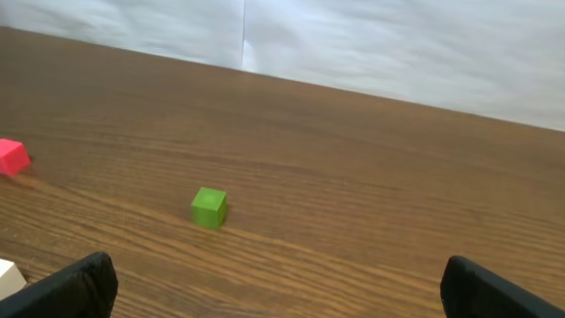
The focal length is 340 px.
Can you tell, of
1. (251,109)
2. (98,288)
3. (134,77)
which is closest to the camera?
(98,288)

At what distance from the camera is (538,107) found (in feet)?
1.887

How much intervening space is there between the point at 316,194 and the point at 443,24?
36.5 centimetres

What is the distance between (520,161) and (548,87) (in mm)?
160

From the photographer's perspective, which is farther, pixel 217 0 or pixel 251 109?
pixel 217 0

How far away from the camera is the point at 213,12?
609mm

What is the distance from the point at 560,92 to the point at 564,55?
62 millimetres

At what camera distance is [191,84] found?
22.89 inches

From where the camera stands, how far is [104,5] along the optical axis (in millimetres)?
650

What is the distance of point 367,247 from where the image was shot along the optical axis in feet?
1.068

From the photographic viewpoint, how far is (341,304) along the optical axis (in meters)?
0.271

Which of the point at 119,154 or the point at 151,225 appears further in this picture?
the point at 119,154

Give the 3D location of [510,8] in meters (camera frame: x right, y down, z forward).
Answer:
(0.336, -0.222, 0.505)

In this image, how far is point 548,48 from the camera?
52.4 cm

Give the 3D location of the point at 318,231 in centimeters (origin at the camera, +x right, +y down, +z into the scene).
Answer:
(3.6, 7.3, 33.6)

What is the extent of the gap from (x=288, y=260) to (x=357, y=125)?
291 millimetres

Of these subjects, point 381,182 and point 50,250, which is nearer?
point 50,250

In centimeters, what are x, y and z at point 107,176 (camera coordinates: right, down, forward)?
(-19.4, 2.0, 36.7)

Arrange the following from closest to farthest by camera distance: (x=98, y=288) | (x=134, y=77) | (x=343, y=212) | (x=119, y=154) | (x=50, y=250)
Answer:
(x=98, y=288) → (x=50, y=250) → (x=343, y=212) → (x=119, y=154) → (x=134, y=77)

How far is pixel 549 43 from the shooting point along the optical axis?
0.519 m

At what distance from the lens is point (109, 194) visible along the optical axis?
345mm

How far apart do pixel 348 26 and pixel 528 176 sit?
0.352m

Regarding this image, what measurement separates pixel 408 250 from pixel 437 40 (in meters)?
0.379
